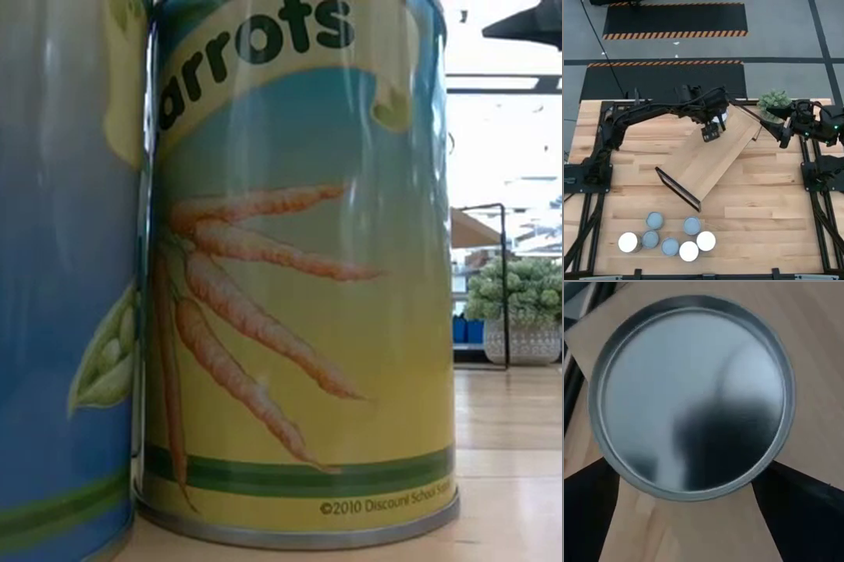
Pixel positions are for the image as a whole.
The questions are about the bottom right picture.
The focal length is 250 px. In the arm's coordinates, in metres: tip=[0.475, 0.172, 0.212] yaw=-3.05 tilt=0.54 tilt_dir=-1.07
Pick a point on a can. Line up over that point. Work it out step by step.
Can: pixel (689, 391)
Going straight down, the gripper lands at: (691, 468)
Gap right in the image ≈ 0.005 m
Gap up in the image ≈ 0.025 m
Image right, in the arm's axes = (cos(yaw), sin(yaw)) = (cos(-3.05), sin(-3.05)) = (-0.996, -0.091)
Image up, in the arm's axes = (-sin(yaw), cos(yaw)) = (0.091, -0.996)
Move = gap right × image right + gap up × image up = 0.005 × (-0.996, -0.091) + 0.025 × (0.091, -0.996) = (-0.003, -0.025) m
New position = tip + move = (0.475, 0.172) + (-0.003, -0.025) = (0.472, 0.147) m
Distance to move = √((-0.003)² + (-0.025)²) = 0.025 m
Lined up before the move (within 0.02 m)? 0.025 ≥ 0.02, so no
